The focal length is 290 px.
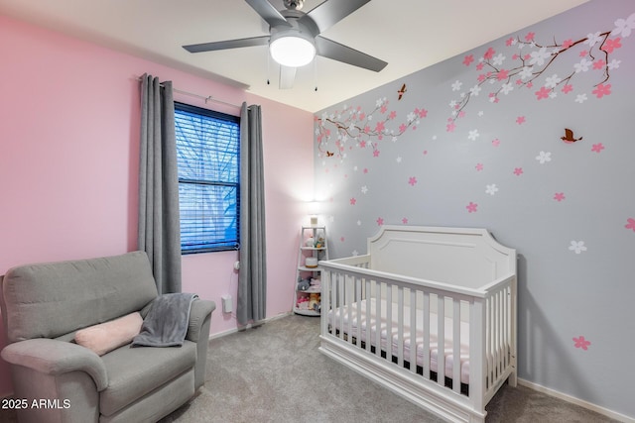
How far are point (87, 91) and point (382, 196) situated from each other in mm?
2667

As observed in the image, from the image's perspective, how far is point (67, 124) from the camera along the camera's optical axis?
213 centimetres

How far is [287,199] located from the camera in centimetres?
350

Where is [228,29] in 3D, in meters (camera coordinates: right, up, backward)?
(-0.63, 1.30, -2.04)

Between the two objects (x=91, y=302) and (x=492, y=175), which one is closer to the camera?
(x=91, y=302)

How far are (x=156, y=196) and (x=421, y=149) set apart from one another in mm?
2362

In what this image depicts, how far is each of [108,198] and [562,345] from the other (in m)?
3.47

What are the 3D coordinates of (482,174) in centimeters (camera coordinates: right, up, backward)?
(130, 29, -227)

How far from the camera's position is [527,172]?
2.05 meters

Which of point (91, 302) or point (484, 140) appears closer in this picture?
point (91, 302)

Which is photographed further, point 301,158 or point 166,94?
point 301,158

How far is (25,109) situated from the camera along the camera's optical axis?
198 cm

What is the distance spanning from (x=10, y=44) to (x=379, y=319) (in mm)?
3194

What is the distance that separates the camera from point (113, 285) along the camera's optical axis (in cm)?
198

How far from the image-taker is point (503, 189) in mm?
2158

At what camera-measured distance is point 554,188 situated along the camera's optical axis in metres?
1.94

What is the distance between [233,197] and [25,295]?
177 cm

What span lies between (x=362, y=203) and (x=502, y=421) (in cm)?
207

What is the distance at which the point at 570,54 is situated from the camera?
1.88 meters

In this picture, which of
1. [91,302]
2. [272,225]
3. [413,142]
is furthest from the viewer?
[272,225]

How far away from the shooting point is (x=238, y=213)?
312cm

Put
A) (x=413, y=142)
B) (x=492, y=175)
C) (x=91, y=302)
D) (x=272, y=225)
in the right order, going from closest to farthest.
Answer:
(x=91, y=302) → (x=492, y=175) → (x=413, y=142) → (x=272, y=225)

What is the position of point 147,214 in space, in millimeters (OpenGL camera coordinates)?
(-1407, -25, -2377)
